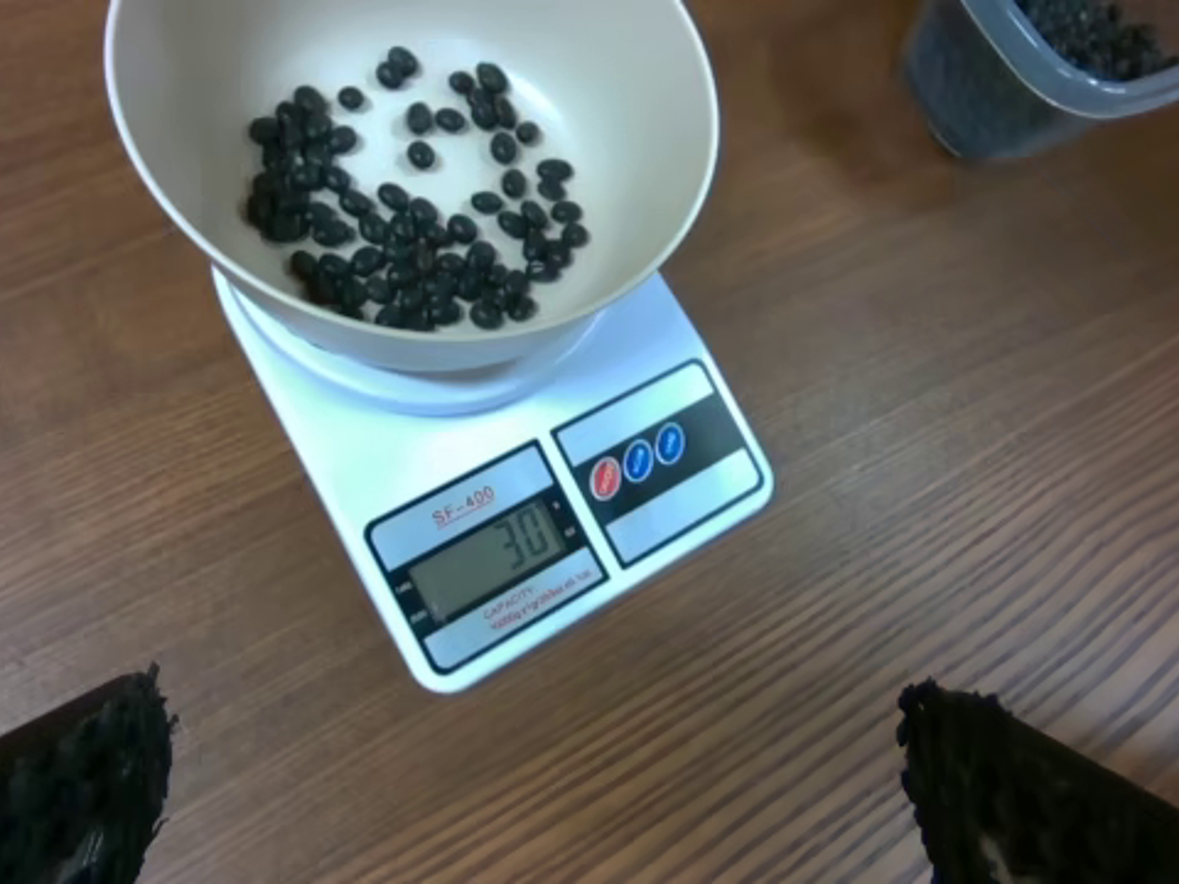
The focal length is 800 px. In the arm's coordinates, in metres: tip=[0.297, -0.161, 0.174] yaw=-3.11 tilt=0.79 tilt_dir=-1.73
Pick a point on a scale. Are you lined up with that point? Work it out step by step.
Scale: at (524, 480)
Spot straight below the gripper: (448, 712)
Offset right in the image ≈ 0.021 m
Offset up in the image ≈ 0.077 m
Image right, in the arm's axes = (cos(yaw), sin(yaw)) = (cos(-3.11), sin(-3.11)) = (-1.000, -0.032)
Image up, in the arm's axes = (-sin(yaw), cos(yaw)) = (0.032, -1.000)
Move = offset right * image right + offset up * image up = 0.021 * (-1.000, -0.032) + 0.077 * (0.032, -1.000) = (-0.019, -0.078) m
Target = tip + move = (0.297, -0.161) + (-0.019, -0.078) = (0.278, -0.239) m
Distance to move = sqrt((-0.019)^2 + (-0.078)^2) = 0.080 m
Lined up (within 0.02 m)? 0.080 >= 0.02, so no
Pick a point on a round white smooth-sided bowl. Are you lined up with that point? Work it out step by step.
Round white smooth-sided bowl: at (600, 60)
Spot straight below the gripper: (448, 712)
Offset right in the image ≈ 0.038 m
Offset up in the image ≈ 0.216 m
Image right, in the arm's axes = (cos(yaw), sin(yaw)) = (cos(-3.11), sin(-3.11)) = (-1.000, -0.032)
Image up, in the arm's axes = (-sin(yaw), cos(yaw)) = (0.032, -1.000)
Move = offset right * image right + offset up * image up = 0.038 * (-1.000, -0.032) + 0.216 * (0.032, -1.000) = (-0.031, -0.217) m
Target = tip + move = (0.297, -0.161) + (-0.031, -0.217) = (0.266, -0.378) m
Distance to move = sqrt((-0.031)^2 + (-0.217)^2) = 0.219 m
Lined up (within 0.02 m)? 0.219 >= 0.02, so no
